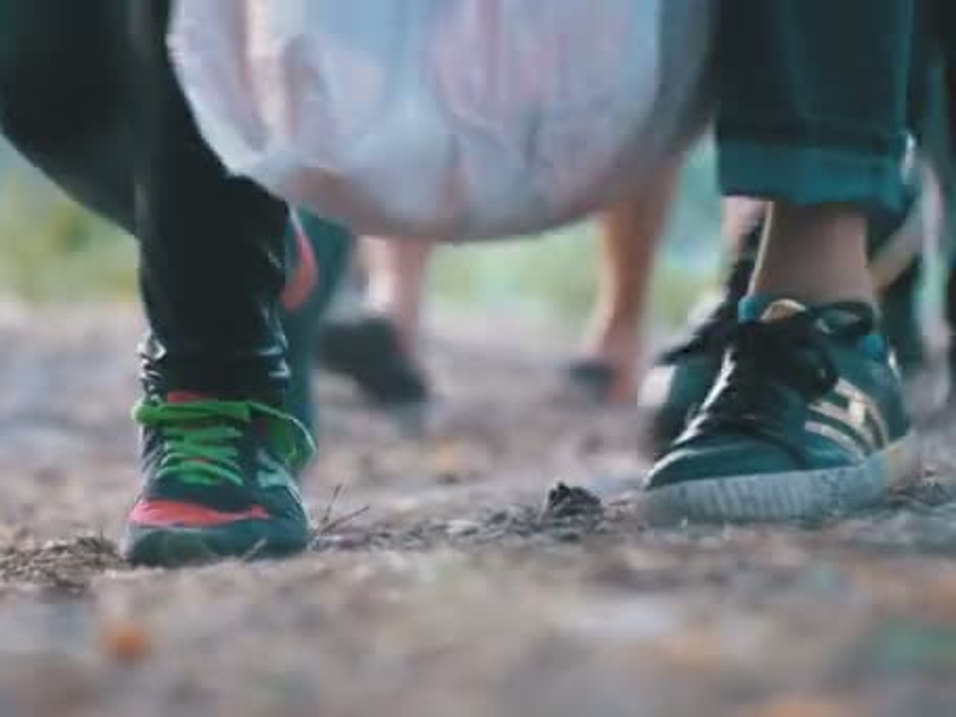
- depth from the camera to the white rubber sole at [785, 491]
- 1.92 m
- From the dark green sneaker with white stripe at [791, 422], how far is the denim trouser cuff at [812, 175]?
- 0.17 m
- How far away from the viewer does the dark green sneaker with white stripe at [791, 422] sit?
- 1.95 m
